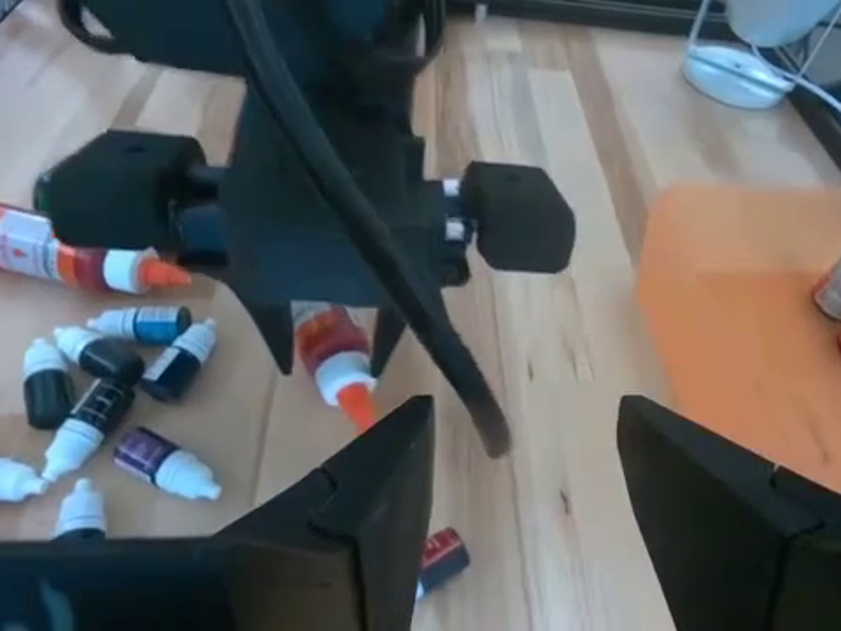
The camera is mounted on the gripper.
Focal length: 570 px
Question: Would the orange bottle at (2, 235) get closer to the centre if the camera's view shifted right?
Answer: no

Question: To get the orange bottle at (2, 235) more centred, should the arm rotate the camera a bit right?
Answer: no

Question: Which way should the gripper drift, right or left, to bump into the small bottle at (149, 456)?
Answer: left

